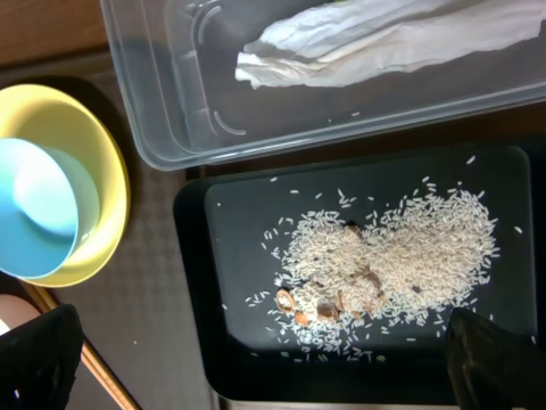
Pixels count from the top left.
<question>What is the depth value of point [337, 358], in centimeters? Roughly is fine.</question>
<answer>about 32cm</answer>
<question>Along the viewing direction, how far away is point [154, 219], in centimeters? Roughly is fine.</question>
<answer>about 33cm</answer>
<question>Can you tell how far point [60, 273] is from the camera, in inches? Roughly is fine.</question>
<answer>about 14in</answer>
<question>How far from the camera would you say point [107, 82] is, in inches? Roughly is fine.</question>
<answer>about 12in</answer>
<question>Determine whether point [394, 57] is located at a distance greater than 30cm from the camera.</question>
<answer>no</answer>
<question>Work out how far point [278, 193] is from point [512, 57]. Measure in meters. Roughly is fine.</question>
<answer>about 0.19m</answer>
